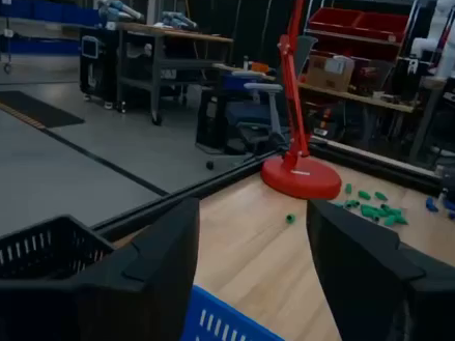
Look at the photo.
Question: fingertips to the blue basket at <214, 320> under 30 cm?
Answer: yes

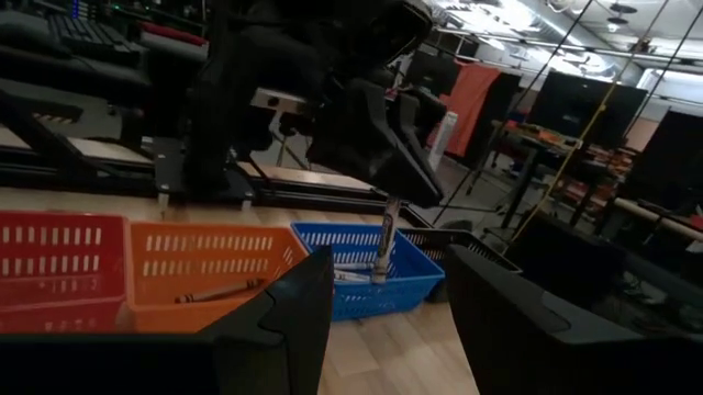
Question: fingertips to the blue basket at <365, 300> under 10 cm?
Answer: no

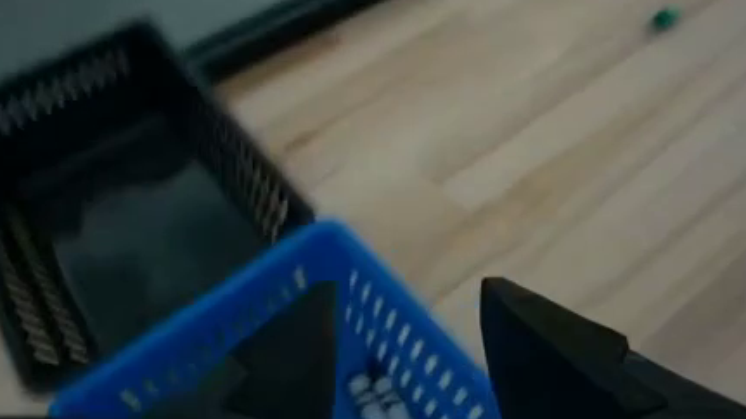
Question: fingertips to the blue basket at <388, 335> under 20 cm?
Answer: yes

